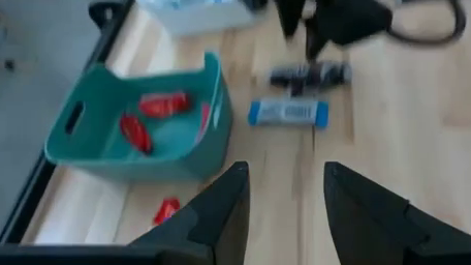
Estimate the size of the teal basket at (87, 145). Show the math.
True size ≈ 21.2 cm
Edge pixels: (56, 121), (231, 115)
Size in pixels = √((231 - 56)² + (121 - 115)²) = 175 px
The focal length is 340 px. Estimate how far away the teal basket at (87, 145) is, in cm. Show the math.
Distance from the camera = focal length · true size / size in pixels = 340 · 21.2 / 175 = 41.2 cm
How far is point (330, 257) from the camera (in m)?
0.30
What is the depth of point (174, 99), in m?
0.44
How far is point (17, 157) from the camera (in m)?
1.80
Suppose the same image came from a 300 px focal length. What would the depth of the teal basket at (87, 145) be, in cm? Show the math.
Distance from the camera = focal length · true size / size in pixels = 300 · 21.2 / 175 = 36.3 cm
